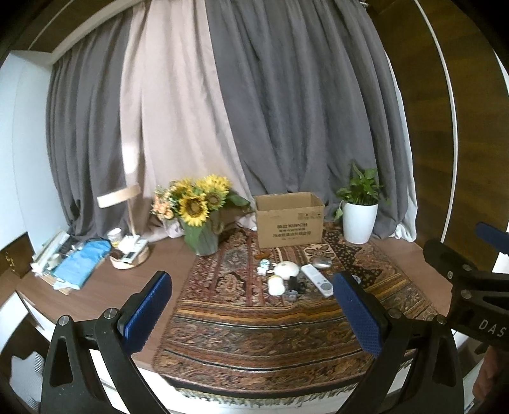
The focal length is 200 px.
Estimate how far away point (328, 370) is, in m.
0.24
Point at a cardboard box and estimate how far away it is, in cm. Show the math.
Position in the image: (290, 219)
Edges: (257, 222), (323, 217)
Size in pixels = √((323 - 257)² + (222 - 217)²) = 66 px
Physical size ≈ 22.4 cm
Distance = focal length × physical size / size in pixels = 200 × 22.4 / 66 = 67.9 cm
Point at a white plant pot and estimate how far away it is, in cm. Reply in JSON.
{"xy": [358, 217], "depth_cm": 59.2}
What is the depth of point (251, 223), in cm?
81.9
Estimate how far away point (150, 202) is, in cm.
77.9
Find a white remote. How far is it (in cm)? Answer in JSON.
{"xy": [310, 270], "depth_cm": 51.7}
